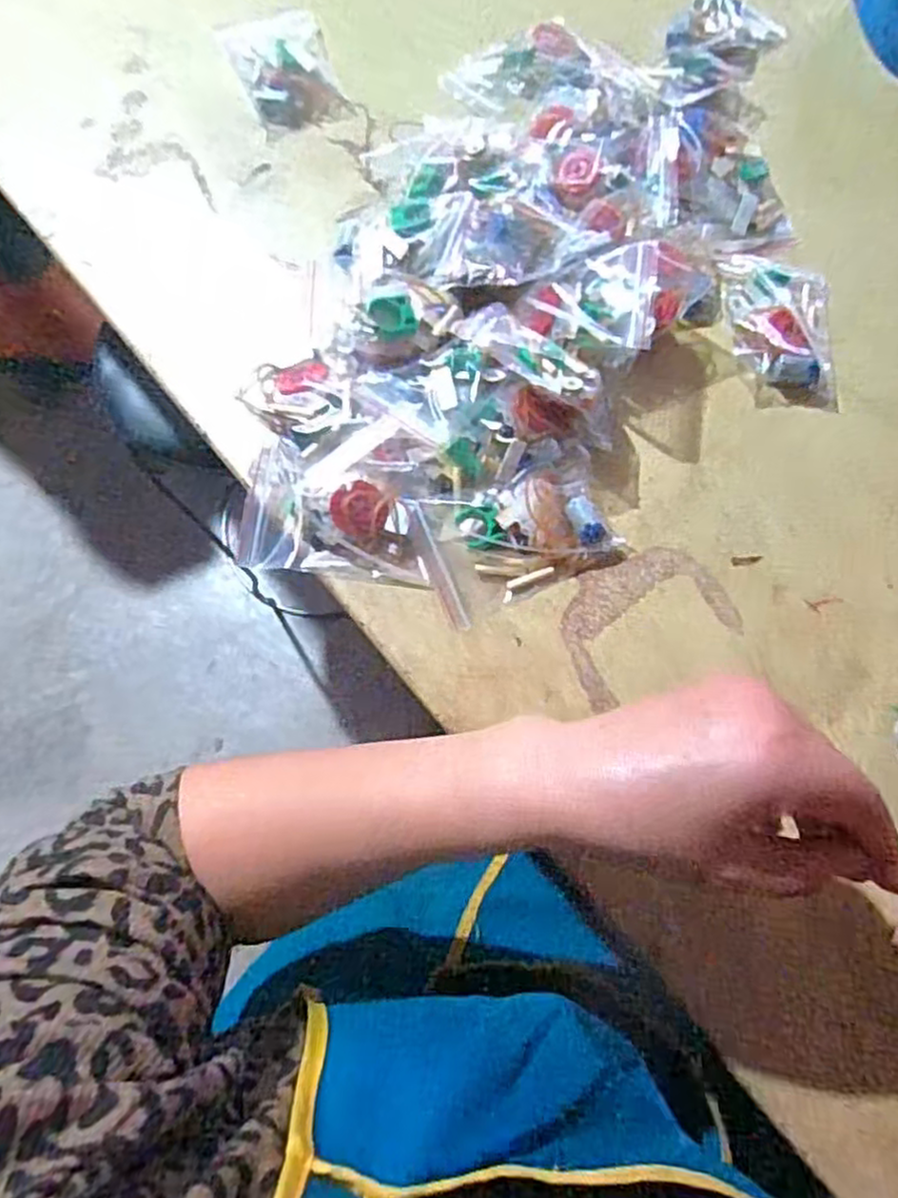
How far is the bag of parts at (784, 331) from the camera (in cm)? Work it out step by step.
Opposite edges: (786, 264), (786, 402)
Real size ≈ 9.3 cm
Size in the image = 402 − 264 = 138 px
Focal length ≈ 710 px
Distance = focal length × real size ÷ size in the image = 710 × 9.3 ÷ 138 = 47.8 cm
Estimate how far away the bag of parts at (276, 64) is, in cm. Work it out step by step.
Opposite edges: (261, 18), (307, 128)
Real size ≈ 9.6 cm
Size in the image = √((307 − 261)² + (128 − 18)²) = 119 px
Distance = focal length × real size ÷ size in the image = 710 × 9.6 ÷ 119 = 57.3 cm
